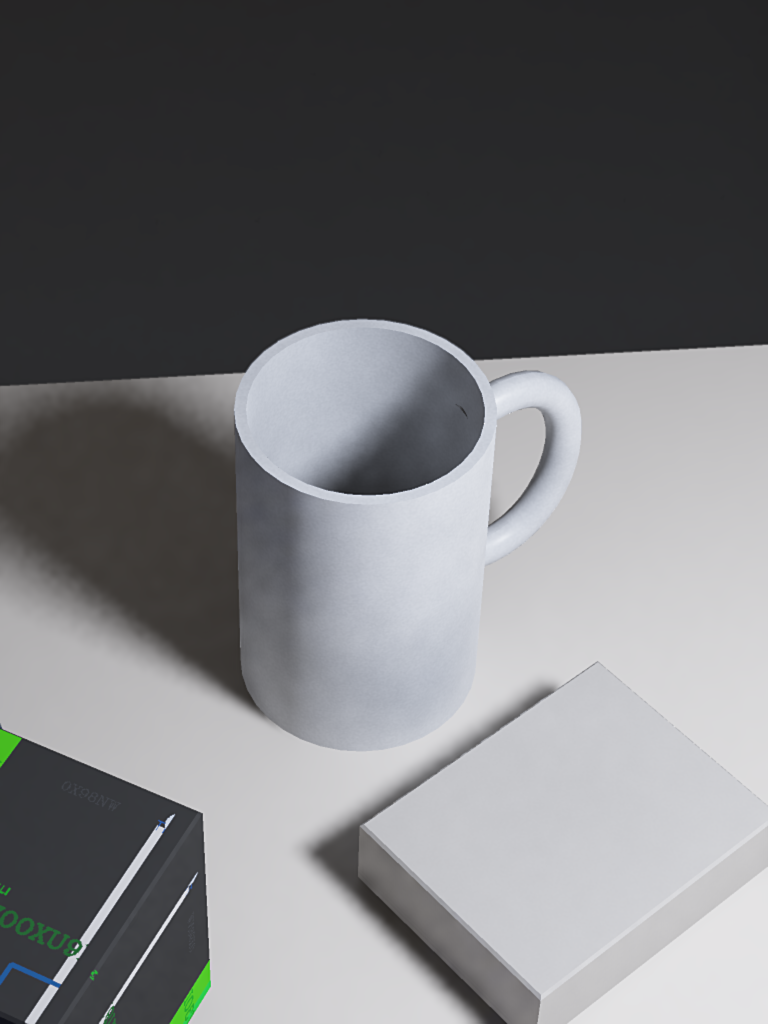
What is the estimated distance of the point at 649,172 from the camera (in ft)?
6.077

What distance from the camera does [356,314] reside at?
1.735m

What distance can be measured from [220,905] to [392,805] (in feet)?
0.170

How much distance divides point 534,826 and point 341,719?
6.5 cm

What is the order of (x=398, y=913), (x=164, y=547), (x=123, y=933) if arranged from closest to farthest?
(x=123, y=933) < (x=398, y=913) < (x=164, y=547)

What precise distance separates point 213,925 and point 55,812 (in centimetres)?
8.6

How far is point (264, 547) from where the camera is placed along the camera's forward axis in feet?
2.034

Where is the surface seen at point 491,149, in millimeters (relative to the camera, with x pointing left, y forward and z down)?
(-82, 1866, -277)

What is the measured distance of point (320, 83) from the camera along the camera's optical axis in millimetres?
1916

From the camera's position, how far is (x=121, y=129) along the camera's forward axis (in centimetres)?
187.1

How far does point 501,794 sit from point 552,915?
3.8 centimetres

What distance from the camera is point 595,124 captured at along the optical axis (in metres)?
1.890

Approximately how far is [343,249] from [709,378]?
1.035m

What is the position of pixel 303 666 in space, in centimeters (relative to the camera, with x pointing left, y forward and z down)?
(2.1, 64.2, 4.1)

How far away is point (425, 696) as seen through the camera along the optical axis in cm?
65.4

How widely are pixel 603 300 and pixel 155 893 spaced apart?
124.9 cm

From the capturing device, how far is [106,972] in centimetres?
53.1

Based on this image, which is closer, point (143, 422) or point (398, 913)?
point (398, 913)

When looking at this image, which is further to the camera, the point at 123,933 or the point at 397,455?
the point at 397,455

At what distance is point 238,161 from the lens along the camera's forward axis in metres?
1.848

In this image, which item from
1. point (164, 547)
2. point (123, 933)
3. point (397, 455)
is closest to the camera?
point (123, 933)

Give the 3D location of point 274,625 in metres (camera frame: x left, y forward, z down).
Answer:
(0.029, 0.638, 0.030)
